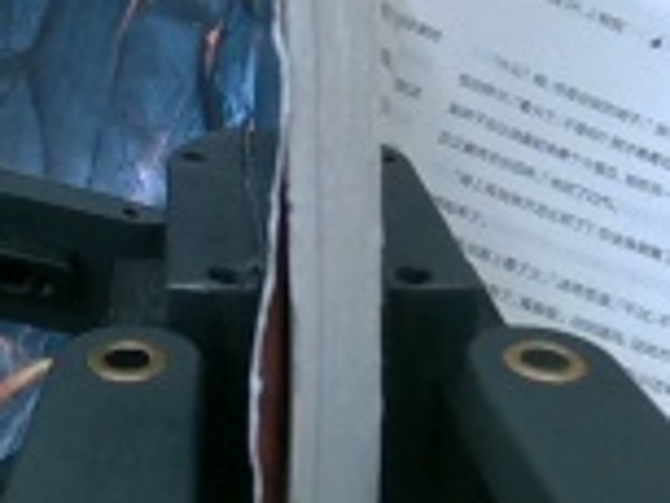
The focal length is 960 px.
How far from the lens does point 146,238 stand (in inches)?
5.83

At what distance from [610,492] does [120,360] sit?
0.035 m

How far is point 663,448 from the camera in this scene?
69 mm

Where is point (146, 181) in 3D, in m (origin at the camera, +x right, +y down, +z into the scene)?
(-0.037, -0.014, 0.181)

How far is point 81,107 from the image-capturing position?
0.608 feet

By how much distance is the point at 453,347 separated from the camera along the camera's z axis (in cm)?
8.3

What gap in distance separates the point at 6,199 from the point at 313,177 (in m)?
0.091

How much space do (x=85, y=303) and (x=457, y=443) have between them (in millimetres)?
87

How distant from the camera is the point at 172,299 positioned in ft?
0.259

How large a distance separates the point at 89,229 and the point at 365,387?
0.286 feet

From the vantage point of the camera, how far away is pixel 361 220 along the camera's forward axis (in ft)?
0.219

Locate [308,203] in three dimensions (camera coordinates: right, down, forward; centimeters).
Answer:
(-0.2, -0.3, 6.6)

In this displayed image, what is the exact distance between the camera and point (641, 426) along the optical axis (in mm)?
71

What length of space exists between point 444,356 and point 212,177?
3.8cm

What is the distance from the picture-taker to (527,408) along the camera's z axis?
0.235 feet

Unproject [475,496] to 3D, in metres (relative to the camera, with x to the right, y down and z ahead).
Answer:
(0.010, 0.019, 0.078)

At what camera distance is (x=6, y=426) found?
6.44 inches
